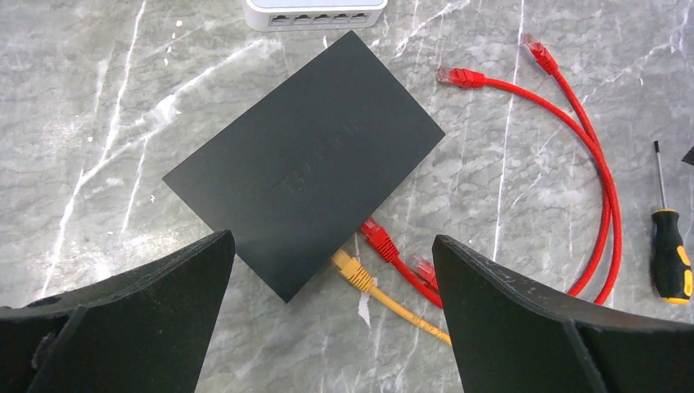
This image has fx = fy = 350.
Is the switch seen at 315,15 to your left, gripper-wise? Yes.
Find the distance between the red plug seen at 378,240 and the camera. About 23.3 centimeters.
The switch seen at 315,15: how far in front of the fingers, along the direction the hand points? About 17.8 centimeters.
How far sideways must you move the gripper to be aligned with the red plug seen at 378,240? 2.7 centimeters right.
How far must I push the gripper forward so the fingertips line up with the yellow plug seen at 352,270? About 2.6 centimeters.
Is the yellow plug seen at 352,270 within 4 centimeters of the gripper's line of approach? No.
